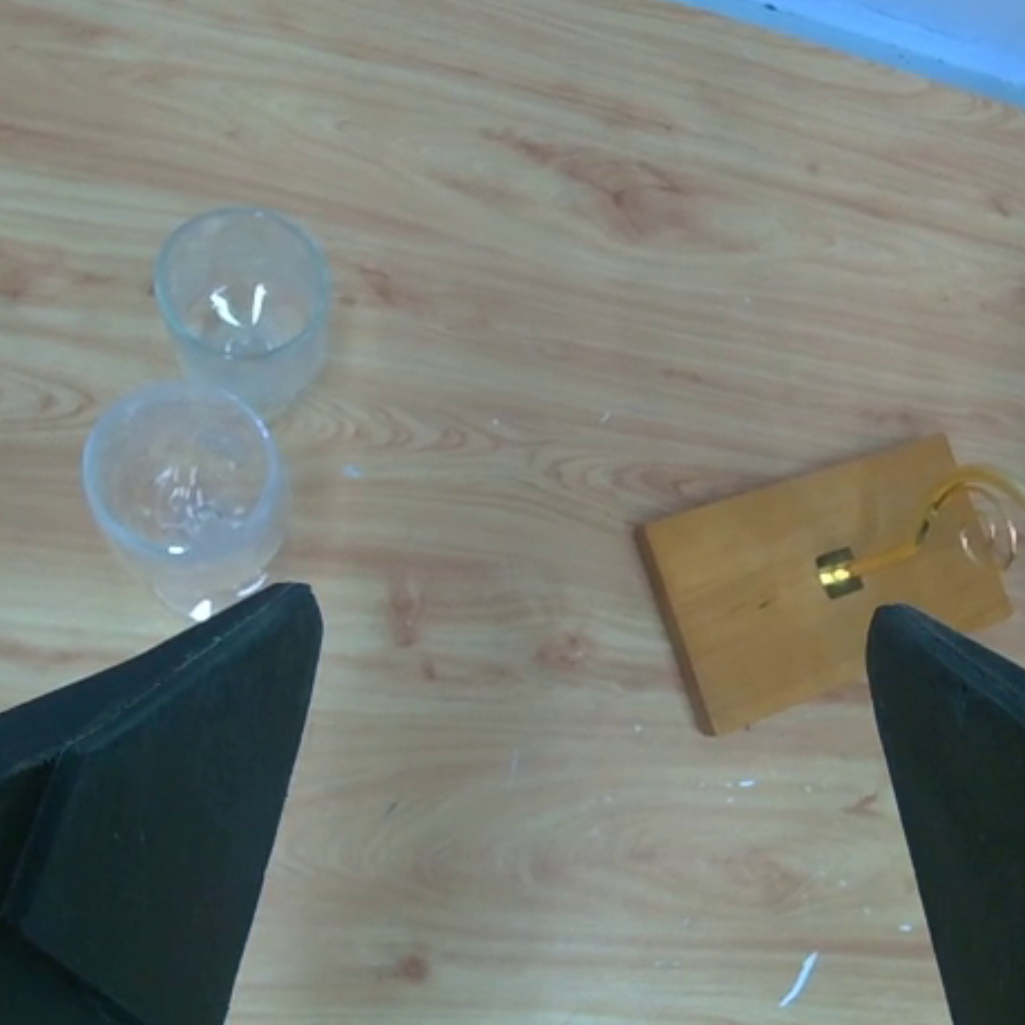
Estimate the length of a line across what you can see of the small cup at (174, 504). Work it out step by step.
Actual span ≈ 5.9 cm
Endpoints: (112, 546), (271, 439)
Apparent span = sqrt((271 - 112)^2 + (546 - 439)^2) = 192 px
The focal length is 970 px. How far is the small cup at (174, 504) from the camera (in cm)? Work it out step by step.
Distance from the camera = focal length * actual span / apparent span = 970 * 5.9 / 192 = 29.8 cm
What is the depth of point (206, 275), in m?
0.429
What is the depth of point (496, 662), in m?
0.504
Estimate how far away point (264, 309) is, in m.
0.474
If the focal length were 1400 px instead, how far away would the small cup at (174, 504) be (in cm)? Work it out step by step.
Distance from the camera = focal length * actual span / apparent span = 1400 * 5.9 / 192 = 43.0 cm
